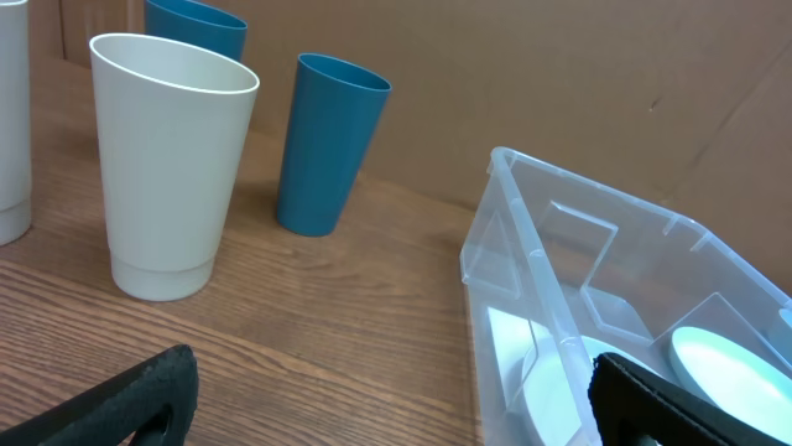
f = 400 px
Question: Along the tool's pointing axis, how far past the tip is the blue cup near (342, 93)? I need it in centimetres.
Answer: 28.0

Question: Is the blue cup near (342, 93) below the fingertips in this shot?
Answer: no

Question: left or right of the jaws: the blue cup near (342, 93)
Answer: left

